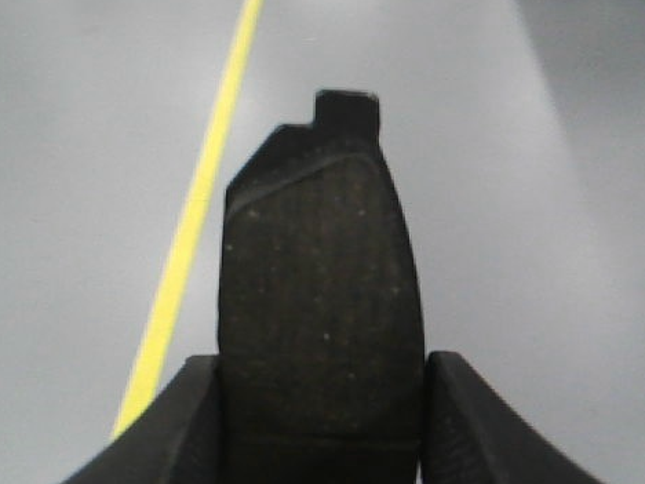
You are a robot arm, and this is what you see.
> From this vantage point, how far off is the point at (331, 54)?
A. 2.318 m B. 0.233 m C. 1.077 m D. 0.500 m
A
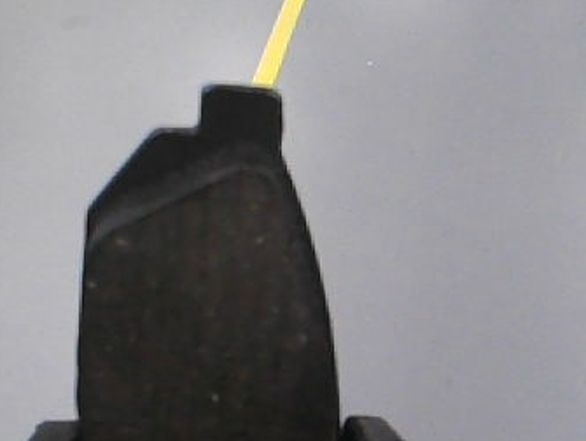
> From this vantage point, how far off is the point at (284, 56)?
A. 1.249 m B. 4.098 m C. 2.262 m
C
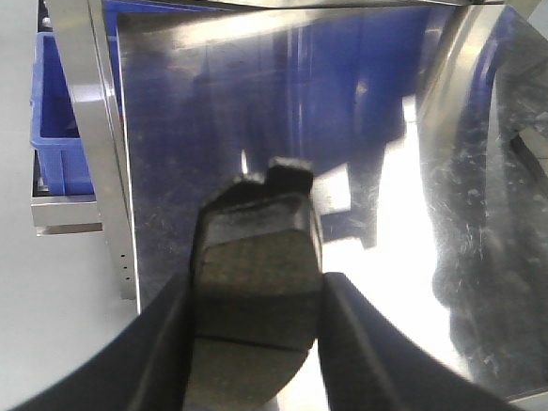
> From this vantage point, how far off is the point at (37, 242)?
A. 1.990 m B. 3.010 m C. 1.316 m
C
